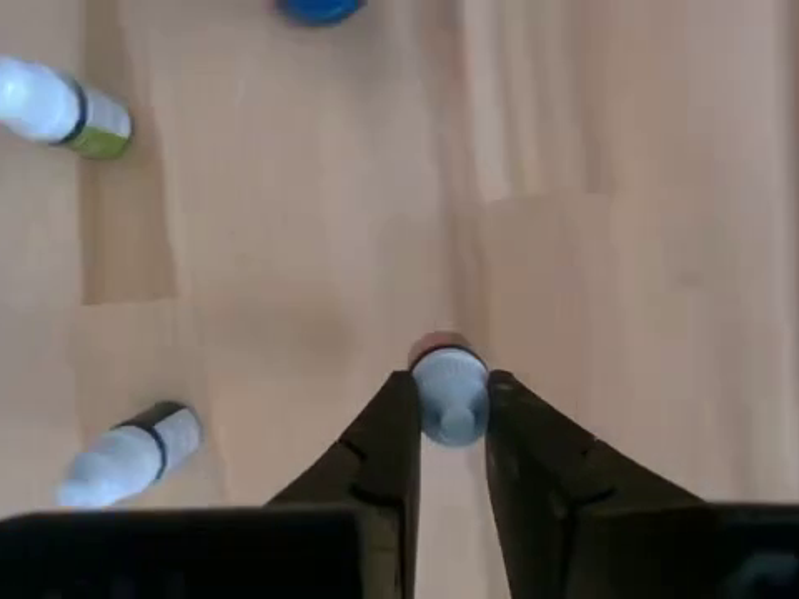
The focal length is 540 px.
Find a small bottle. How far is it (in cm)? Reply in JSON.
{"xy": [55, 110], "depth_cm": 13.3}
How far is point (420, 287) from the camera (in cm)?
16.1
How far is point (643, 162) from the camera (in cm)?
15.5
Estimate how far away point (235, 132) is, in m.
0.162
